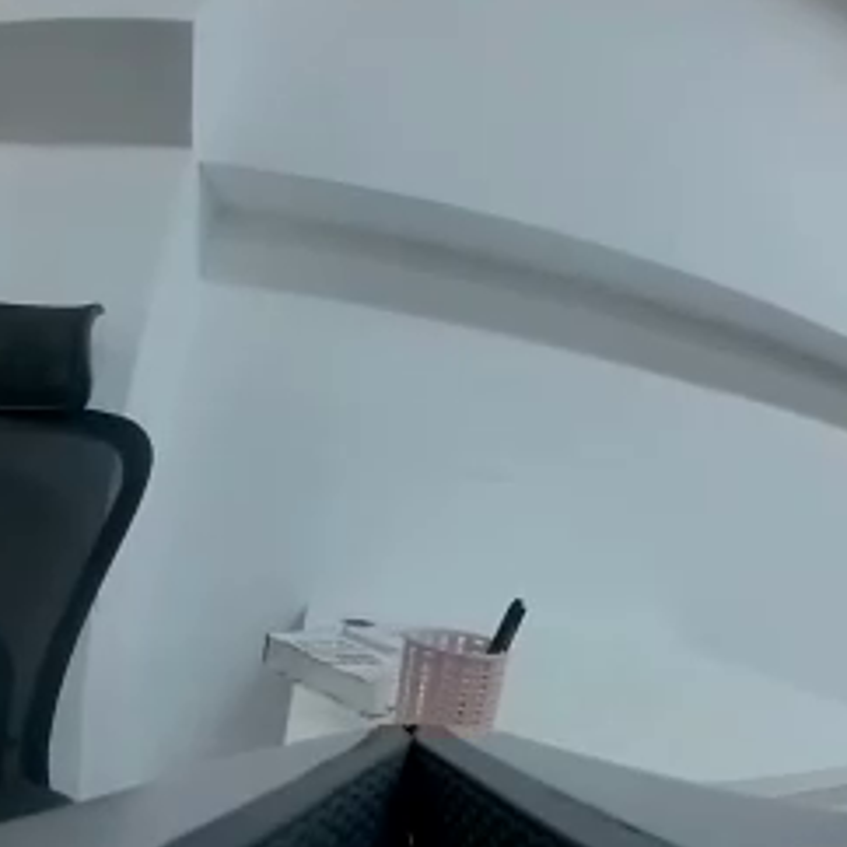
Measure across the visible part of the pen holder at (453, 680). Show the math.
Physical span: about 8.1 cm
Edge pixels: (399, 673), (503, 687)
Apparent span = sqrt((503 - 399)^2 + (687 - 673)^2) = 105 px
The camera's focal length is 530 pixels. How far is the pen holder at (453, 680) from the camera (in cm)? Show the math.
Distance = focal length * physical span / apparent span = 530 * 8.1 / 105 = 40.9 cm
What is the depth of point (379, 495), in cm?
96.2
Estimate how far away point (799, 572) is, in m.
1.101
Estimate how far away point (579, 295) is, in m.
1.062
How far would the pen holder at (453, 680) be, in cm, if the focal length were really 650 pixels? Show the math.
Distance = focal length * physical span / apparent span = 650 * 8.1 / 105 = 50.1 cm
